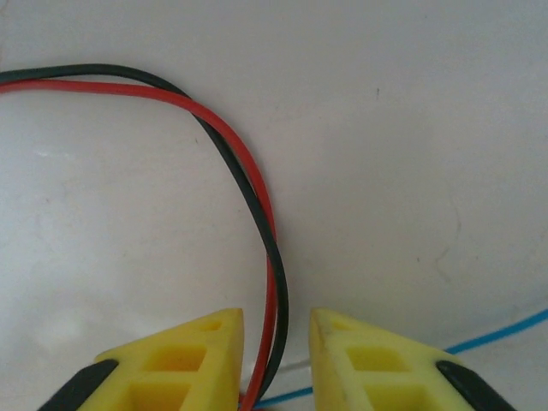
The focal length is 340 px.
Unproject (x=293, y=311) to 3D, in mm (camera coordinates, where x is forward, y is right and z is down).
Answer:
(101, 6, 32)

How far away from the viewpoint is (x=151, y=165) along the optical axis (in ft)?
0.35

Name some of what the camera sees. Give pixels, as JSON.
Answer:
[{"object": "thin blue wire", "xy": [497, 335]}]

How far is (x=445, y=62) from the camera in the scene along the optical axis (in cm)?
8.0

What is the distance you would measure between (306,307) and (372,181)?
0.04 metres

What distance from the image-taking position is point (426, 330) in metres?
0.09

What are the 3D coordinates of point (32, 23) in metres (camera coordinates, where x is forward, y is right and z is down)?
(0.109, -0.078, -0.060)

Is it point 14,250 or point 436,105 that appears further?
point 14,250

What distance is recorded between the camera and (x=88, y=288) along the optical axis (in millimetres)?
121

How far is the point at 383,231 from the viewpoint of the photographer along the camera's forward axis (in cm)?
9.0

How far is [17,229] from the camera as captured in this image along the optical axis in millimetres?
126

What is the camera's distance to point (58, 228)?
120 mm

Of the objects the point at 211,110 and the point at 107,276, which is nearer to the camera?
the point at 211,110

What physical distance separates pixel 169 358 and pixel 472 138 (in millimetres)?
87

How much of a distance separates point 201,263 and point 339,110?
0.202ft

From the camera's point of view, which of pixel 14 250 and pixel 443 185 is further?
pixel 14 250

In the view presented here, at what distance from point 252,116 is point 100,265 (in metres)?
0.07

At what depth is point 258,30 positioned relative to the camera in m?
0.09
